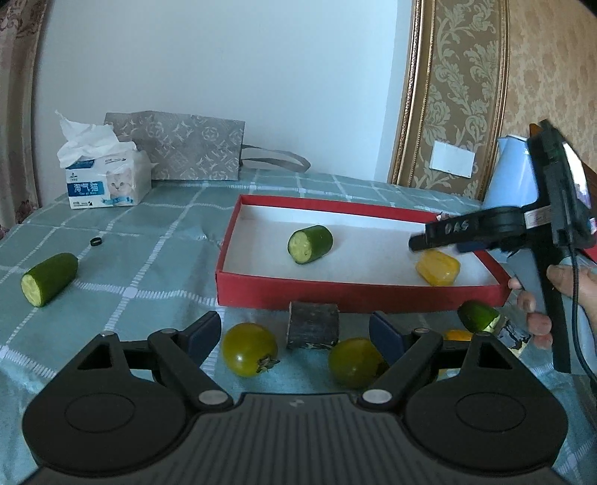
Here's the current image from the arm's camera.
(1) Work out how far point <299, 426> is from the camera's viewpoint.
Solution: Approx. 5 cm
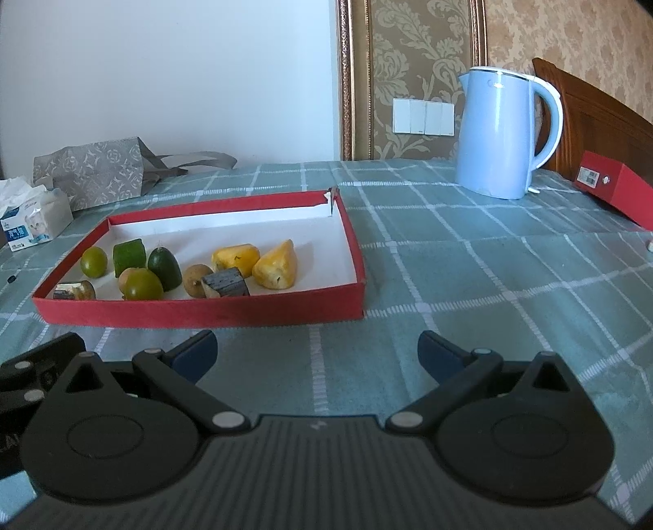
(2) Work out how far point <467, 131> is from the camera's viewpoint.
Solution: Approx. 47 cm
